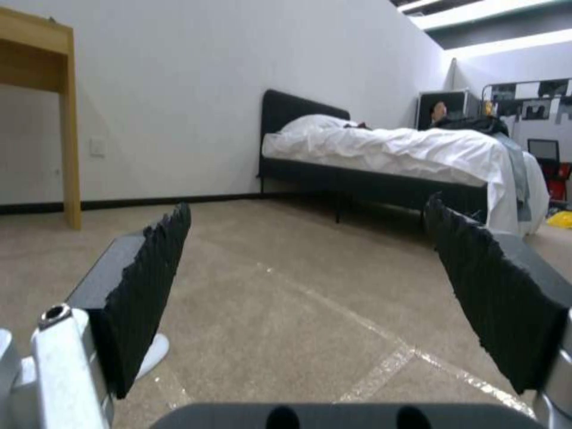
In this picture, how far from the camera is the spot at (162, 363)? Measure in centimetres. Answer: Roughly 70.3 cm from the viewpoint.
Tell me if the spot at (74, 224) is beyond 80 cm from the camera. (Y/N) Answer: Y
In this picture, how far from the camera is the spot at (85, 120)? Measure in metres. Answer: Roughly 1.919 m from the viewpoint.
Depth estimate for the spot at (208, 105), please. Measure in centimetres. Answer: Depth: 249.7 cm.
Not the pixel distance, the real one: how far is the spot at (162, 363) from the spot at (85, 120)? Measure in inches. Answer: I'd say 69.2 in.
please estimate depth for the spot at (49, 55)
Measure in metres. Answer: 1.516 m from the camera.
